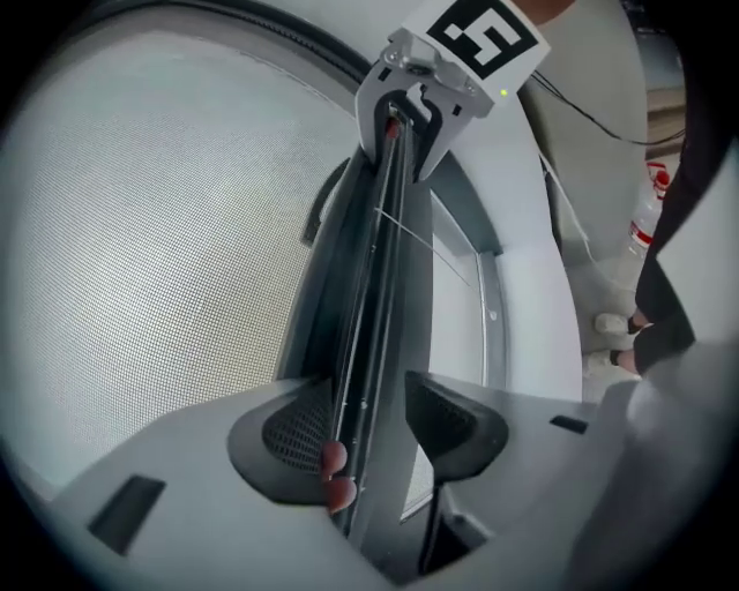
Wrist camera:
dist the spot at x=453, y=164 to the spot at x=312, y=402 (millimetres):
624
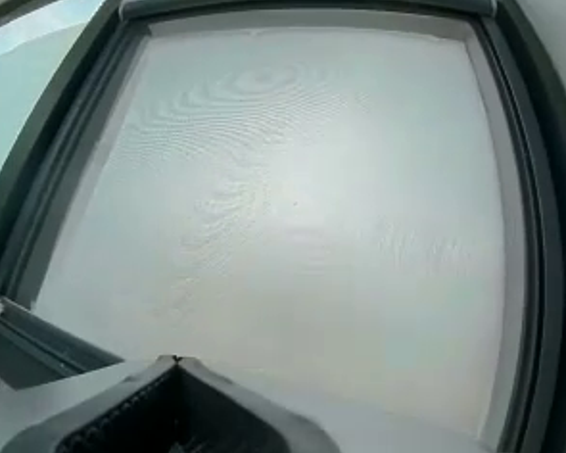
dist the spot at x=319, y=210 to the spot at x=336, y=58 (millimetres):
331
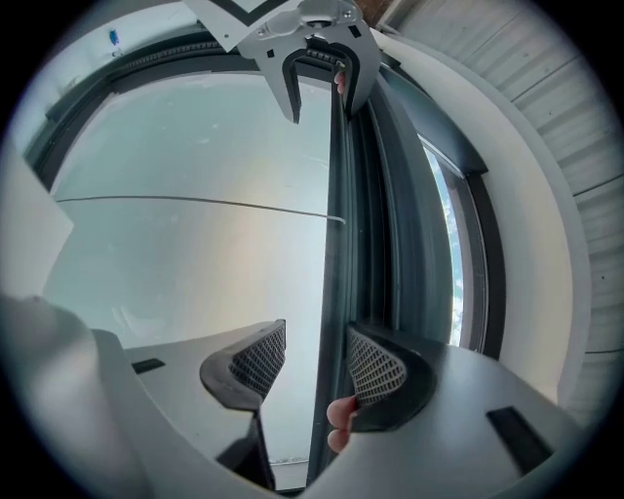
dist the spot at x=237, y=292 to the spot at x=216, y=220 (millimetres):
97
